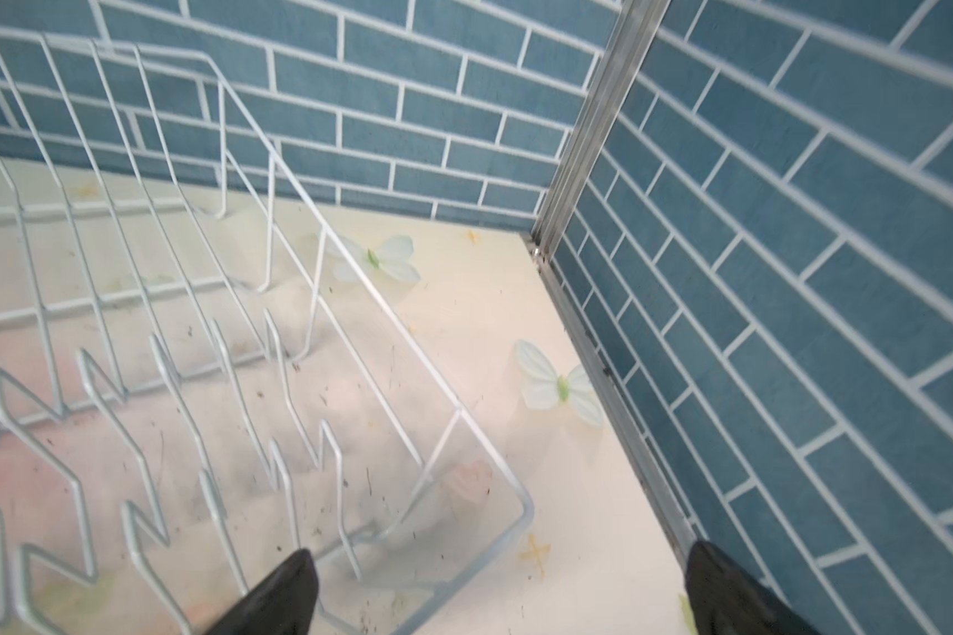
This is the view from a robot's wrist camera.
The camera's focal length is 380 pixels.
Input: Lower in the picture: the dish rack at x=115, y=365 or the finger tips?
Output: The finger tips.
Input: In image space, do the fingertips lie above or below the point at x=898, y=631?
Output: Above.
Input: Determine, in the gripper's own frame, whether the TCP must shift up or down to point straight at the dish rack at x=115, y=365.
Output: Down.
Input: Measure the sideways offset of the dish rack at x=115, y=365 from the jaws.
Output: 257 millimeters left.
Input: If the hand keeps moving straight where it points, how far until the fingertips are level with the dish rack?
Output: 165 millimeters.
